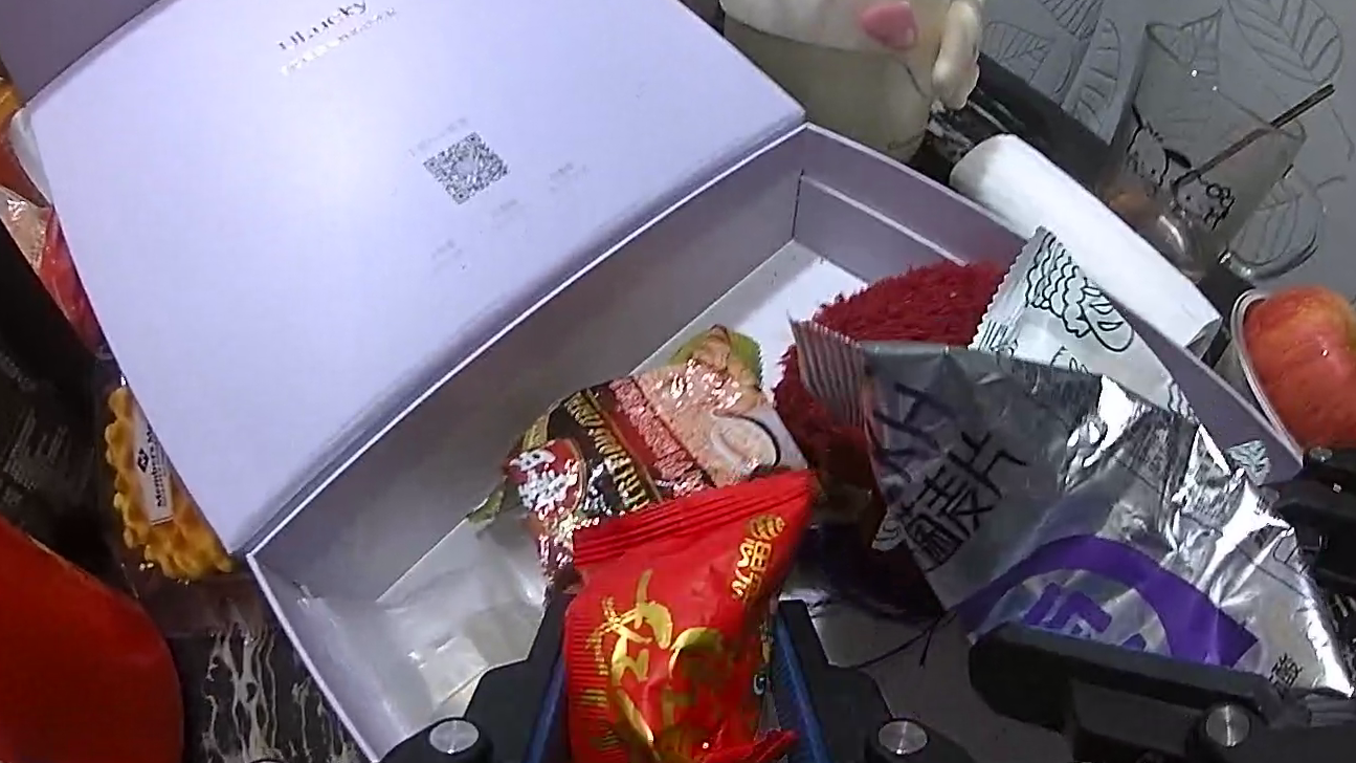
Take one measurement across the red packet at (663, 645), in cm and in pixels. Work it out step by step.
True size ~ 3.3 cm
Opposite edges: (564, 636), (768, 655)
Size in pixels = sqrt((768 - 564)**2 + (655 - 636)**2) = 205 px
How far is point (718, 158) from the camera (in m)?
0.186
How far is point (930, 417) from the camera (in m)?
0.089
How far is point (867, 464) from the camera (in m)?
0.150
